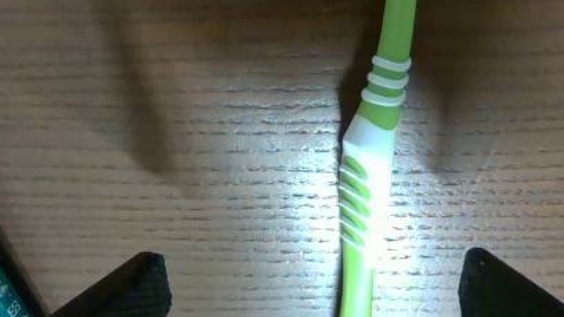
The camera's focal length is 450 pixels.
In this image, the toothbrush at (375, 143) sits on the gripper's right.
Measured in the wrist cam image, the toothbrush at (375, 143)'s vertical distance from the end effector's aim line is 2 centimeters up.
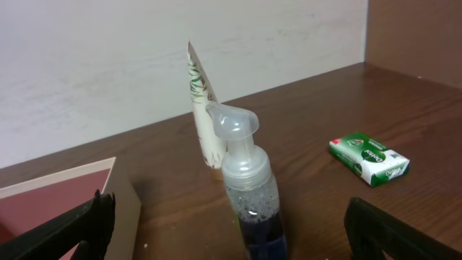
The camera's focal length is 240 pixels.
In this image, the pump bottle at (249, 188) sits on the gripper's right.
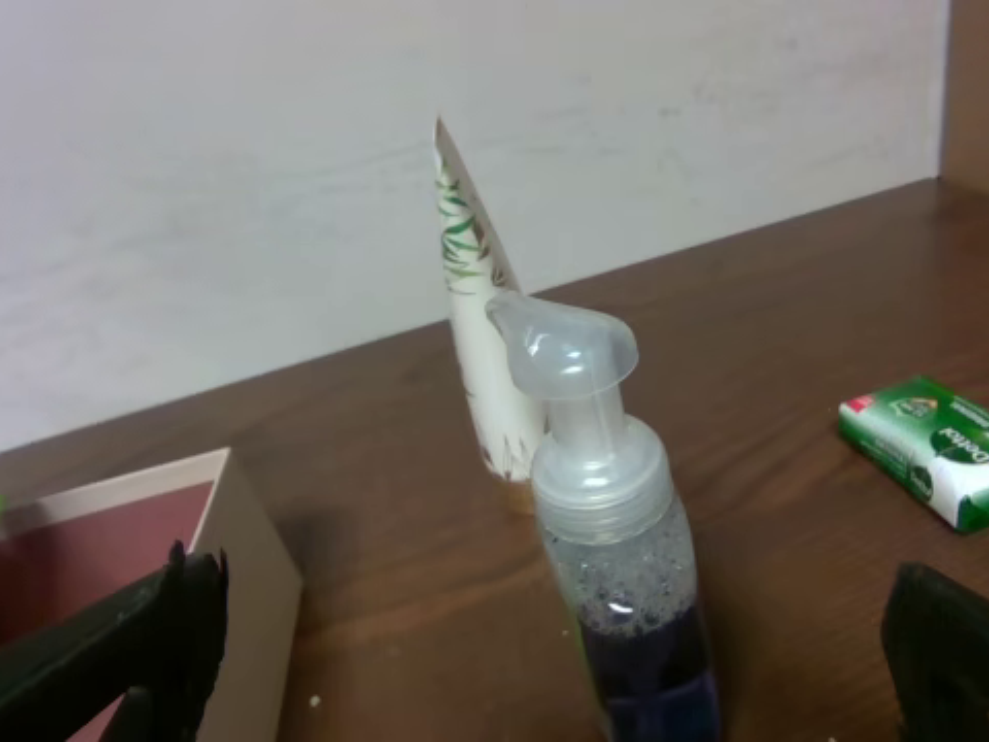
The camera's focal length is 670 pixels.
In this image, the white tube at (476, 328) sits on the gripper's left.
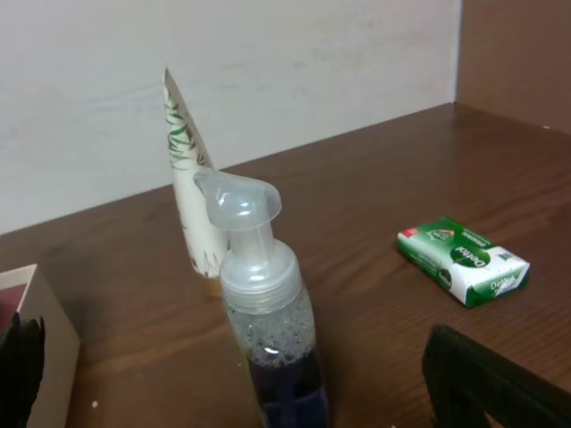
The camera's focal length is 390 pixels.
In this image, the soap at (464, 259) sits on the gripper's right.
